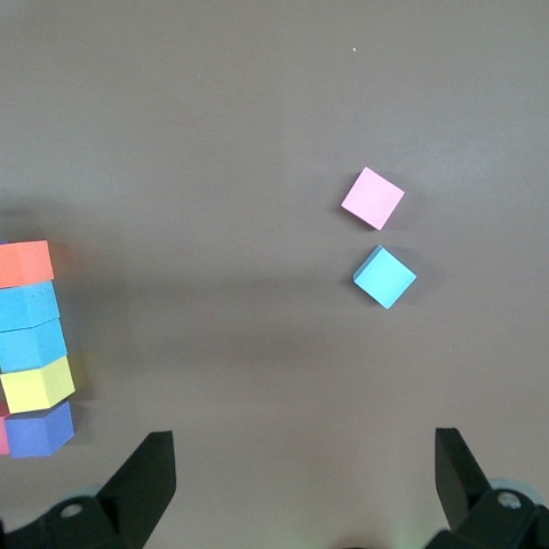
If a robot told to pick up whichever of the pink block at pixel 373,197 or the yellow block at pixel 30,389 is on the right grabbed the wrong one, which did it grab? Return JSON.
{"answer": "the yellow block"}

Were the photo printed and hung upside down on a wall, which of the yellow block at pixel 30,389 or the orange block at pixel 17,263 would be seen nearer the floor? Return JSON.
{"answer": "the orange block"}

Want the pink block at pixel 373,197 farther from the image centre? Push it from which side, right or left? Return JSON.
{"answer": "left"}

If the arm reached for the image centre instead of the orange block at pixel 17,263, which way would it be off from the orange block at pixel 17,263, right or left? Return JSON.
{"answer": "right"}

